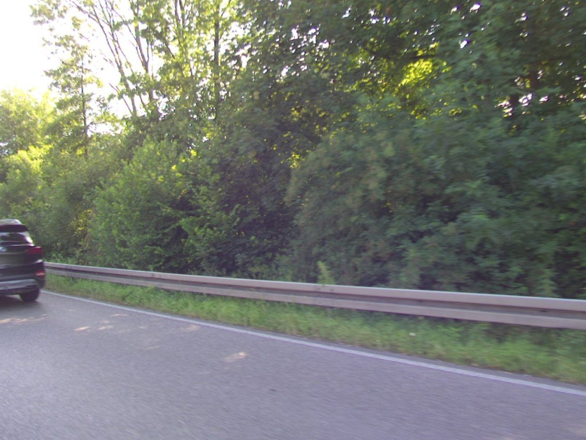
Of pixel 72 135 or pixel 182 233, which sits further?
pixel 72 135

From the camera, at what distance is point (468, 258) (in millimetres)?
7102

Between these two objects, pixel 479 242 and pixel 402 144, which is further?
pixel 402 144

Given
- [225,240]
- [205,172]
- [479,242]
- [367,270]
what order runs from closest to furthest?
[479,242] < [367,270] < [225,240] < [205,172]

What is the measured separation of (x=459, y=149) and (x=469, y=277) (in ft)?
5.87

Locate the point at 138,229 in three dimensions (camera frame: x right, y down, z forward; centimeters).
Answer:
(-391, 23, 1162)

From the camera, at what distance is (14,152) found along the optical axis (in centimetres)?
3738

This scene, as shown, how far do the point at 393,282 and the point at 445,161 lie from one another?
7.01 ft

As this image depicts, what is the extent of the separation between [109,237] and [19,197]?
13767 millimetres

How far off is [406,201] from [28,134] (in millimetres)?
38511

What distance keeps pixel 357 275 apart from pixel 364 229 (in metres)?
0.80

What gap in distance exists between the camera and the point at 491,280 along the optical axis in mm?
7530

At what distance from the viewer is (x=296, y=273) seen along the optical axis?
946 centimetres

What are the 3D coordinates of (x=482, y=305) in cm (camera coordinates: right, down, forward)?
(213, 94, 555)

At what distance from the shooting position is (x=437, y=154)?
779 centimetres

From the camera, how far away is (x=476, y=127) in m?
7.63

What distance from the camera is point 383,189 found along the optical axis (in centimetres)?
773

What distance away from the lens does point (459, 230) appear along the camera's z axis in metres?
6.79

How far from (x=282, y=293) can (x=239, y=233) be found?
14.1 feet

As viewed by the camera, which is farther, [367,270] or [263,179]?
[263,179]

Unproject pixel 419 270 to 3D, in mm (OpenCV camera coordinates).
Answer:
(1922, 758, 7454)

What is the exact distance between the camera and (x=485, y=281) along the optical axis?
740 cm

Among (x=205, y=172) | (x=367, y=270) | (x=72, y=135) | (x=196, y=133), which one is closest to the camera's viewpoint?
(x=367, y=270)
